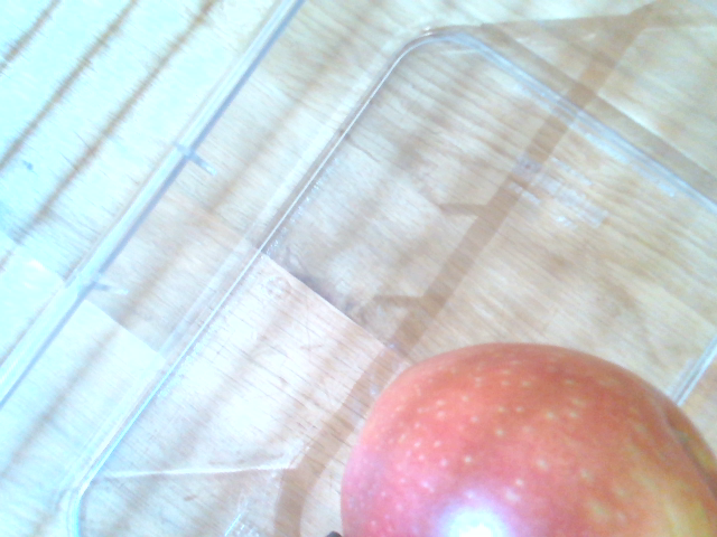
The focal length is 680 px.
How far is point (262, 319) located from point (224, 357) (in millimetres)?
19

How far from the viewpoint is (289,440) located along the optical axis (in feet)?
0.807

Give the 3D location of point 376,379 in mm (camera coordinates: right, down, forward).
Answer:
(6, 43, 247)

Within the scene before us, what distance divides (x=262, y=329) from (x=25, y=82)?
12.4 cm

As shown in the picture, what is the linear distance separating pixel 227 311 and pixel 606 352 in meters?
0.140

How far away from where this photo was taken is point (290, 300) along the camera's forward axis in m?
0.248

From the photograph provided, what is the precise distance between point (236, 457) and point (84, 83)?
14.6 centimetres

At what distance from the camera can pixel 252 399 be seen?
0.808 feet

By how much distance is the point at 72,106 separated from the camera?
0.247 meters

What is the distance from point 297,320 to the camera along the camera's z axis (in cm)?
24.7

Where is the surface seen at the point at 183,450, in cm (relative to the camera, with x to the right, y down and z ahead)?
(-6.4, 6.8, 24.6)

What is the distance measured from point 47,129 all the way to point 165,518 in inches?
5.77

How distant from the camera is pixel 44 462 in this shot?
247 mm

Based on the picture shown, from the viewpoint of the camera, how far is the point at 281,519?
0.806ft

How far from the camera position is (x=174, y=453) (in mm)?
246

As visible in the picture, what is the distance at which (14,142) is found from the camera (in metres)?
0.247

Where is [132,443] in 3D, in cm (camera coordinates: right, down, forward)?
(-8.2, 6.6, 24.7)
